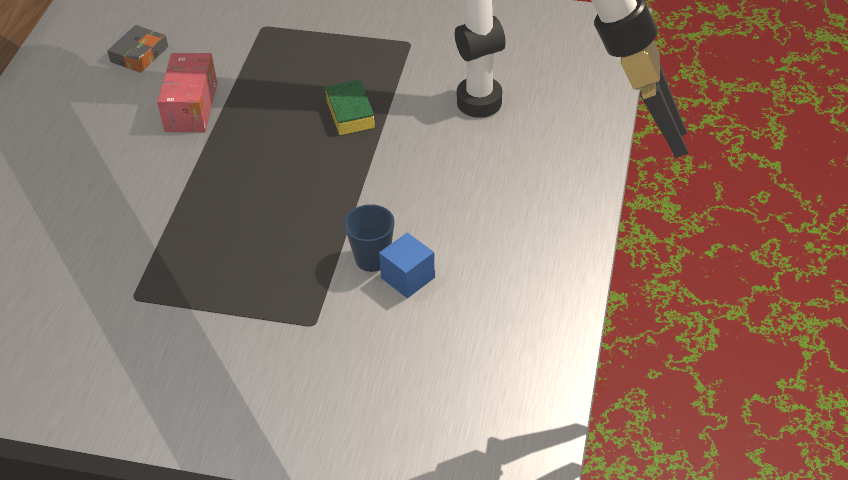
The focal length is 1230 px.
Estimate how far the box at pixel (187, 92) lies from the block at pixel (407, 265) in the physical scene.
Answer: 0.54 m
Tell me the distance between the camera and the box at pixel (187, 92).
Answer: 2.06 m
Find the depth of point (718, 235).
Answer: 2.76 m
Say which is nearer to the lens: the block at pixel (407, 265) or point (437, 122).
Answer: The block at pixel (407, 265)
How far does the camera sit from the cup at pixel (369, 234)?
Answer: 1.88 m
